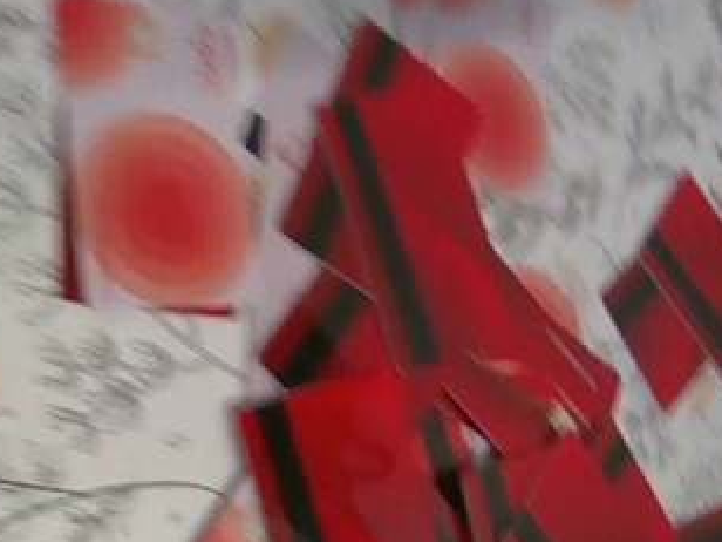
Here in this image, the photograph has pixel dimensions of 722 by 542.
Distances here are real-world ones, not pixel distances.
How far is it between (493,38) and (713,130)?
0.417 feet

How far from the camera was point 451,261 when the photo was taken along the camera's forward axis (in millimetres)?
332

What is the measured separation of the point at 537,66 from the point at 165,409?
7.95 inches

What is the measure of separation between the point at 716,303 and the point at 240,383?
229mm

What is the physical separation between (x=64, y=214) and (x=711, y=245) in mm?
278

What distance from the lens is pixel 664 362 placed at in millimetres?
399

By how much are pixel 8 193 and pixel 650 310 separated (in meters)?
0.250

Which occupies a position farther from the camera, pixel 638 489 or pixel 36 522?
pixel 638 489

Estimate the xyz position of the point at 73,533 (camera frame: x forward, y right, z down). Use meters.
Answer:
(0.234, -0.069, 0.063)

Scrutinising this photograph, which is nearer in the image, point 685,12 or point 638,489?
point 638,489

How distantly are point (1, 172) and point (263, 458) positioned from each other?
10.2cm

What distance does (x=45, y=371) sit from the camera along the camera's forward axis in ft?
0.782

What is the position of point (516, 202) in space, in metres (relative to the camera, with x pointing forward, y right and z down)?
(0.365, 0.051, -0.022)

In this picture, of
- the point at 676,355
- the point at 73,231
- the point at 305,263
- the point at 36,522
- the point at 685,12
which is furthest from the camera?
the point at 685,12

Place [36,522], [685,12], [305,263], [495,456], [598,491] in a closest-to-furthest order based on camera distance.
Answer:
1. [36,522]
2. [305,263]
3. [495,456]
4. [598,491]
5. [685,12]

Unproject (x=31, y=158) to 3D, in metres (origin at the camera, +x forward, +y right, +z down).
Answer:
(0.249, -0.083, -0.029)

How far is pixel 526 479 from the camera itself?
330mm

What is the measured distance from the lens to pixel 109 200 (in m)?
0.260

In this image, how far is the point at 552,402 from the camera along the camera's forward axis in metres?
0.349

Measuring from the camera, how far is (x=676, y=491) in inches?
15.27

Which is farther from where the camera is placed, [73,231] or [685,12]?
[685,12]

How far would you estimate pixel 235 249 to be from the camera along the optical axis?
0.282m

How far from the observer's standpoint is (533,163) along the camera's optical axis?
37.4cm
